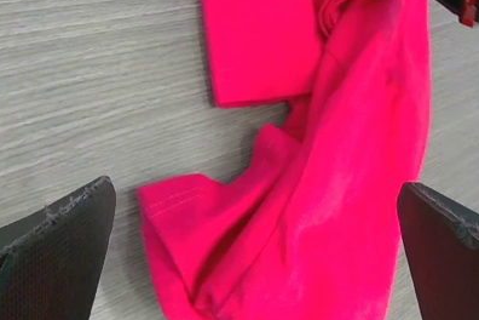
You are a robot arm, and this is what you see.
Input: How much more forward travel do the fingers need to be level with the pink cloth @ (278,256)?
Output: 1.6cm.
